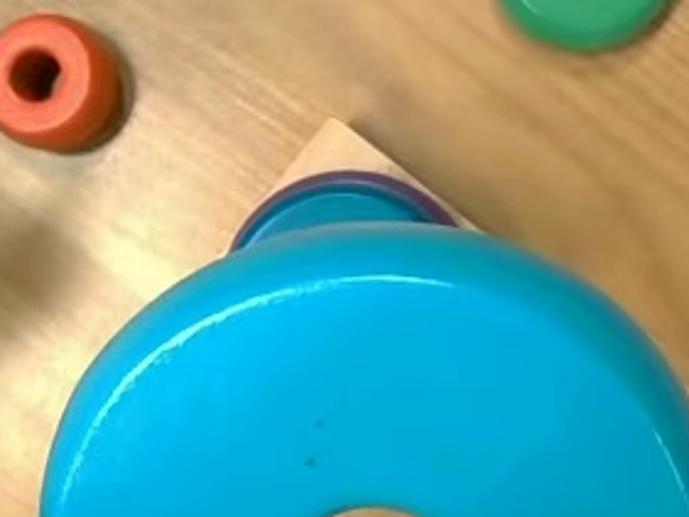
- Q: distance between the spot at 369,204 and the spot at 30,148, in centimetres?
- 12.3 centimetres
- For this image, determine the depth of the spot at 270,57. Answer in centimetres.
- 31.8 centimetres
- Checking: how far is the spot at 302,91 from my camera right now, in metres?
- 0.317 metres
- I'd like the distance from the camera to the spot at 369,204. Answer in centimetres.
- 26.3 centimetres
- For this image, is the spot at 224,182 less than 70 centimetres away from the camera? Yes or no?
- yes
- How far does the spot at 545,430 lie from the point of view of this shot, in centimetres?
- 7.9 centimetres
